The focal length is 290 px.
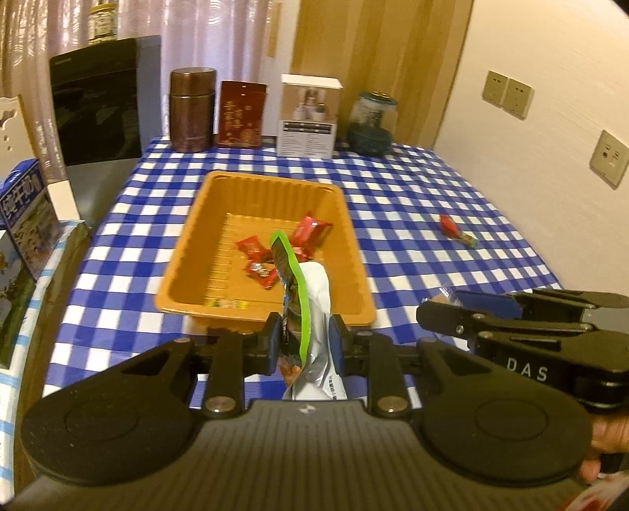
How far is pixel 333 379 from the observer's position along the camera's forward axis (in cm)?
13.0

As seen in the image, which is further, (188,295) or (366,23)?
(366,23)

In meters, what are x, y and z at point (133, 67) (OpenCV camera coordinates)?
(-0.475, -0.499, 0.588)

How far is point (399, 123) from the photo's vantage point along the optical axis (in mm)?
812

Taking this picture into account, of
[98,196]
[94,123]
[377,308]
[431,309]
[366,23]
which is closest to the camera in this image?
[431,309]

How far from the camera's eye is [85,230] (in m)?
0.836

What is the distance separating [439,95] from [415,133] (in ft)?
0.511

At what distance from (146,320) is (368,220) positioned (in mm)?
392

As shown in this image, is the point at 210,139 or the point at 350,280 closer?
the point at 350,280

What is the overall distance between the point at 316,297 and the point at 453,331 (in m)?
0.085

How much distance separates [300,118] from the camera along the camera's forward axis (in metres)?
0.615

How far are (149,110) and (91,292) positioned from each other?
726 millimetres

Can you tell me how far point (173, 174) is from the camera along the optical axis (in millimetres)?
543

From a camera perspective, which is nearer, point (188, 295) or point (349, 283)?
point (188, 295)

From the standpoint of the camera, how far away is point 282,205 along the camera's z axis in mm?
472

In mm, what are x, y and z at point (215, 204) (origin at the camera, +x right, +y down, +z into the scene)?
(-137, -66, 427)

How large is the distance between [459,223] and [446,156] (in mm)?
388

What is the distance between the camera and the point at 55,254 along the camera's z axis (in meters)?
0.656

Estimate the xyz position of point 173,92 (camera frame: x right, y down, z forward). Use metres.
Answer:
(-0.296, -0.348, 0.538)

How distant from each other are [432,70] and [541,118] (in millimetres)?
370

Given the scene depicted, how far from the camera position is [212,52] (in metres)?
1.207

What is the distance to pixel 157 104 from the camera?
0.854 metres

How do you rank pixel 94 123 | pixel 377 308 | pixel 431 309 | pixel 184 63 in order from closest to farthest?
pixel 431 309, pixel 377 308, pixel 94 123, pixel 184 63
